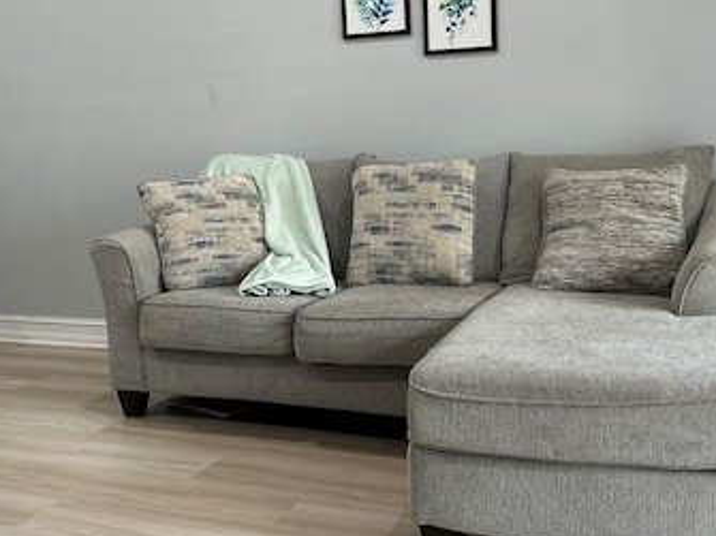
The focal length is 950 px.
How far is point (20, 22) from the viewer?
14.5 ft

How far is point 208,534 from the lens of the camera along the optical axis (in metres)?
2.45

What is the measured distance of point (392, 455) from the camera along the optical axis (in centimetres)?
297

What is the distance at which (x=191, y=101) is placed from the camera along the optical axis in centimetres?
414

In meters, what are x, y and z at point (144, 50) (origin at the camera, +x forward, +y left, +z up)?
(4.19, 0.96, 0.98)

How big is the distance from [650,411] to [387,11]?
2.24 metres

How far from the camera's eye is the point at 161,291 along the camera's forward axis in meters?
3.41

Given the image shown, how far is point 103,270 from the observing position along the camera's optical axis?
131 inches

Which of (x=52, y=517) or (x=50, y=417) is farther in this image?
(x=50, y=417)

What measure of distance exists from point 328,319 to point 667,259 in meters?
1.07

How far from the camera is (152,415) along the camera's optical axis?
11.3 ft

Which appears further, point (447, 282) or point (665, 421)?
point (447, 282)

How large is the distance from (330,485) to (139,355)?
956 millimetres

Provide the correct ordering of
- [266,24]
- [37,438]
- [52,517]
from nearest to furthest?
[52,517] → [37,438] → [266,24]

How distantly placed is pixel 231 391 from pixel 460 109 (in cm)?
141

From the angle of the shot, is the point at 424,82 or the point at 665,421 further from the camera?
the point at 424,82

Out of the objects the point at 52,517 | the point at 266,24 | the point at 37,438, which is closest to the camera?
the point at 52,517

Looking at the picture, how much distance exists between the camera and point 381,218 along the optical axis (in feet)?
11.0

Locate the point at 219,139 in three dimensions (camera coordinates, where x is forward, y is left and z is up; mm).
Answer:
(4120, 610, 563)

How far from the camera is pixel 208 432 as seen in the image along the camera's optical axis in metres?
3.24

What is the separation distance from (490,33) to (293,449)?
1723 millimetres

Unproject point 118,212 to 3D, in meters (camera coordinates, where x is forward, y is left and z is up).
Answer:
(4.37, 1.11, 0.26)

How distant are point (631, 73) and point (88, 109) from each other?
95.4 inches
